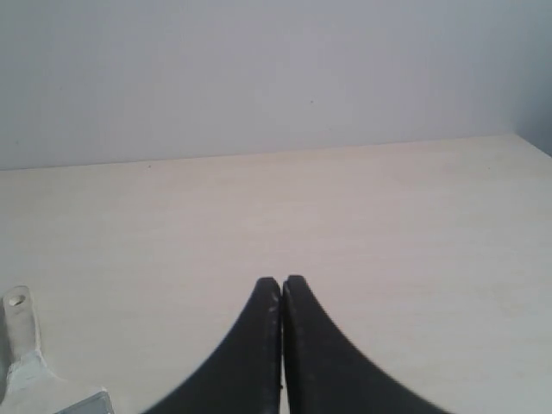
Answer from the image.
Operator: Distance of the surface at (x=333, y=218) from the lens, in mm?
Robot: 517 mm.
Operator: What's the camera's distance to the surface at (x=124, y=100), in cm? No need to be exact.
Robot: 64 cm.
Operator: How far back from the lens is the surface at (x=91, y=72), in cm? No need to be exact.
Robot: 61 cm.
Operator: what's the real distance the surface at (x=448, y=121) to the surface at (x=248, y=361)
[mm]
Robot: 689 mm.
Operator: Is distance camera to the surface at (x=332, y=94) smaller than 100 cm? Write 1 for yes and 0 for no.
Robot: 1
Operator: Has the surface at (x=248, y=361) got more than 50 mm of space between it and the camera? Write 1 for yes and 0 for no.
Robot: 1
